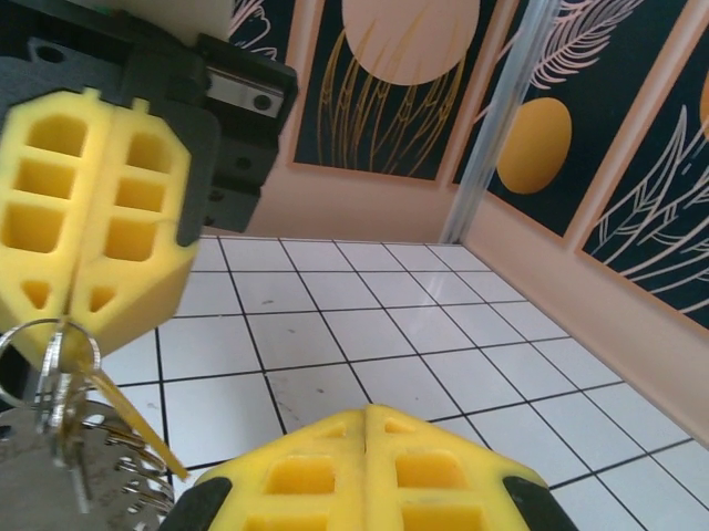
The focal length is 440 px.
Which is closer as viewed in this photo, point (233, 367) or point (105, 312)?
point (105, 312)

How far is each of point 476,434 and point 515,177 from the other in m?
0.56

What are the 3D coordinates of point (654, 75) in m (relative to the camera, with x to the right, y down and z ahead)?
(0.437, -0.283, 0.631)

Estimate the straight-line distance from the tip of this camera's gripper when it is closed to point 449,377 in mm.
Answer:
461

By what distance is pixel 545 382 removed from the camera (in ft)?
1.87

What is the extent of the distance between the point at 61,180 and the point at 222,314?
1.453ft

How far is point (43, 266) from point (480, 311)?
660 millimetres

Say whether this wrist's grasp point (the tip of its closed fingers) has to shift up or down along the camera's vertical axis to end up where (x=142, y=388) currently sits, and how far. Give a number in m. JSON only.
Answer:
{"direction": "down", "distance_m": 0.076}

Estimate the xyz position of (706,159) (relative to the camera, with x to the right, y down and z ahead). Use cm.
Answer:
(46.6, -14.6, 57.4)

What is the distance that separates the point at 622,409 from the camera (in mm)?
559

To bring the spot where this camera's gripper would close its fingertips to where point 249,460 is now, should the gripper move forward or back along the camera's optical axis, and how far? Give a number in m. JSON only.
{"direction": "back", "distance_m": 0.024}

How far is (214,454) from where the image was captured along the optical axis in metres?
0.36

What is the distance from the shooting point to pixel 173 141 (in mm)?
112

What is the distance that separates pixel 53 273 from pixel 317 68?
2.243 ft

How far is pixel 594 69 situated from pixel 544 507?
2.731ft

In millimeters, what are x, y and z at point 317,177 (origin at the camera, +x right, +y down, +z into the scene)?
(-66, -167, 788)

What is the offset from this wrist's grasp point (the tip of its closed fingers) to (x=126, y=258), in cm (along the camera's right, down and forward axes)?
(-5.8, -3.7, 1.4)

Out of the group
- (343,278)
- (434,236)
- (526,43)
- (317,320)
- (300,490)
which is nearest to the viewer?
(300,490)

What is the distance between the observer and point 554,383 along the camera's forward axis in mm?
572

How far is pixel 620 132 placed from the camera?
2.207 ft

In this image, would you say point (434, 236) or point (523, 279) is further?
point (434, 236)

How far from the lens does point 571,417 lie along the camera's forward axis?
520 millimetres

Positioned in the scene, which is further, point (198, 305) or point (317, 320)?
point (317, 320)

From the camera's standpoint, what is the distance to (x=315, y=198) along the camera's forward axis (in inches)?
31.67

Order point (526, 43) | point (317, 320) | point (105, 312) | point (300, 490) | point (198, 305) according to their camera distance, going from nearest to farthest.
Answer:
point (300, 490)
point (105, 312)
point (198, 305)
point (317, 320)
point (526, 43)

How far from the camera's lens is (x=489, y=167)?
0.90m

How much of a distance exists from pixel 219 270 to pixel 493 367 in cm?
39.2
